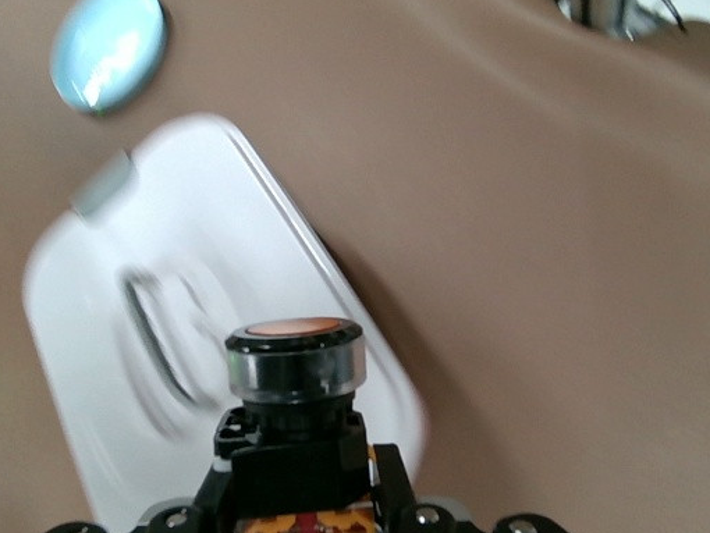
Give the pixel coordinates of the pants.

This photo doesn't show any pants.

Give the pixel coordinates of a switch.

(293,391)

